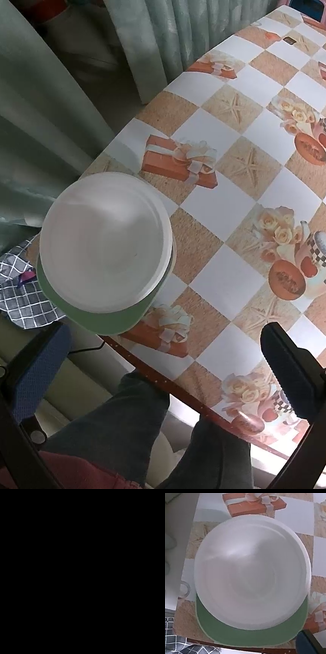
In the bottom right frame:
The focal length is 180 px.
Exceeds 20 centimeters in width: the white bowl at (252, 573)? no
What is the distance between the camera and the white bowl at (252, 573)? 22.0 centimeters.
